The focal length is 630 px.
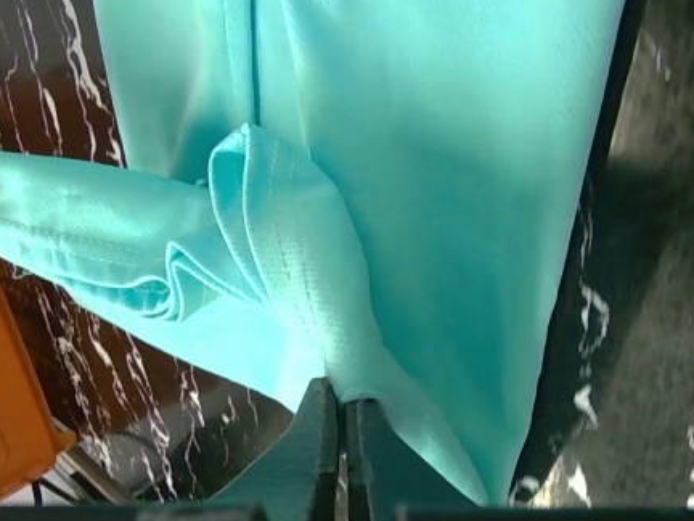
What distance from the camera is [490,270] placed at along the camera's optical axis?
19.2 centimetres

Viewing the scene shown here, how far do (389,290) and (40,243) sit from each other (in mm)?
131

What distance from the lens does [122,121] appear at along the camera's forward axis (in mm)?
292

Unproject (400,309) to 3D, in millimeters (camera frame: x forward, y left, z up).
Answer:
(214, -18, -17)

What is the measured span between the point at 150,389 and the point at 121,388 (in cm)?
5.5

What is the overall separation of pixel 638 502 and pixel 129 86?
259 millimetres

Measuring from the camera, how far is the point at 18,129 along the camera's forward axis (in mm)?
426

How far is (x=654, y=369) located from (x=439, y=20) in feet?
0.371

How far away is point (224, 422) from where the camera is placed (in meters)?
0.377

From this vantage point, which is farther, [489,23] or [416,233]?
[416,233]

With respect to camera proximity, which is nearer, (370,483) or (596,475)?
(370,483)

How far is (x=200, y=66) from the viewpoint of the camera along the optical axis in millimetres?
249

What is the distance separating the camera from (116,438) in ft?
1.760

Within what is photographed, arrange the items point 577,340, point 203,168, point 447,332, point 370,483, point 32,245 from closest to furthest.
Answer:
point 370,483, point 577,340, point 447,332, point 32,245, point 203,168

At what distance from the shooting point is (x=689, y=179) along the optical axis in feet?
0.496

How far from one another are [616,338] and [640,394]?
1.8cm

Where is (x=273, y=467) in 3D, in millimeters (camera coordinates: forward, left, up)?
(90, 11, -30)

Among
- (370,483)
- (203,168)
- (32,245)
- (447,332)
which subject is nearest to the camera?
(370,483)

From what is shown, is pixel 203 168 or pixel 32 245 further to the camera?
pixel 203 168

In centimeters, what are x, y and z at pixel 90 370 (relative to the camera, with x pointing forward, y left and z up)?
(51.4, 21.2, -9.1)

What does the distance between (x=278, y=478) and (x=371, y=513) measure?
18 millimetres

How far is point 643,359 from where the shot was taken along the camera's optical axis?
0.575 feet

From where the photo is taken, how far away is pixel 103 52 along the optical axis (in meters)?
0.286
